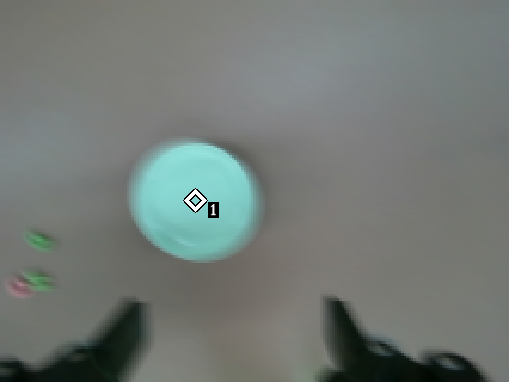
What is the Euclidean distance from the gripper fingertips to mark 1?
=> Approximately 37.0 centimeters.
